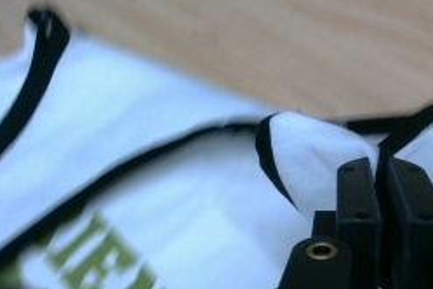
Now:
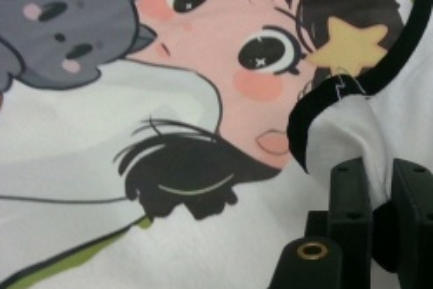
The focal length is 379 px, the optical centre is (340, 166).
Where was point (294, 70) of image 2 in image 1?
out of view
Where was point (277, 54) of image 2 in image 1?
out of view
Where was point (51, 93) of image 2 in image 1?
out of view
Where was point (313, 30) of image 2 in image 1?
out of view
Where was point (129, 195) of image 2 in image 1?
out of view
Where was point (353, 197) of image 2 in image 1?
on the gripper
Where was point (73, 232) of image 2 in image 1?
out of view
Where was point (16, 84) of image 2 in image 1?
out of view
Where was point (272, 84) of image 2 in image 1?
out of view
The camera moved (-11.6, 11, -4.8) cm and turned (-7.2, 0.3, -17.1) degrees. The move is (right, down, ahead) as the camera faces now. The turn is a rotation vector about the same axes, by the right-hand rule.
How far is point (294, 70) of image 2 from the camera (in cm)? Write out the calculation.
In image 1: out of view, so can't triangulate
Depth by eye ≈ 15.1 cm
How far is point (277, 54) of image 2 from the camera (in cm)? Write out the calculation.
In image 1: out of view, so can't triangulate
Depth by eye ≈ 15.4 cm
